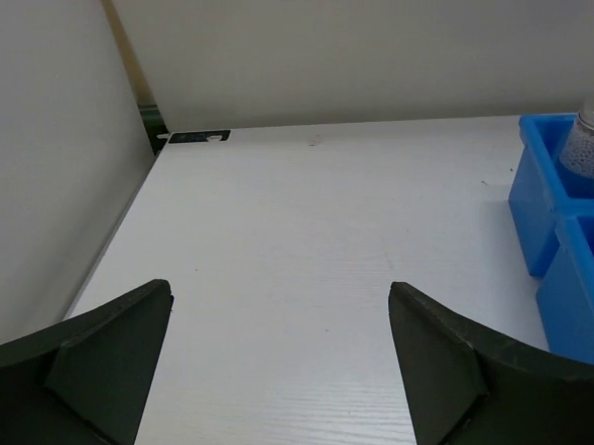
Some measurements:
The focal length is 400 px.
Compute the lateral displacement of the blue bin at pixel (580, 289) from the center of the fingertips.
1. left 22.5 centimetres
2. right 22.5 centimetres
=> 2.
How much approach distance remains between the fingertips and the blue bin at pixel (580, 289)?
1. 17.1 centimetres
2. 8.3 centimetres
=> 2.
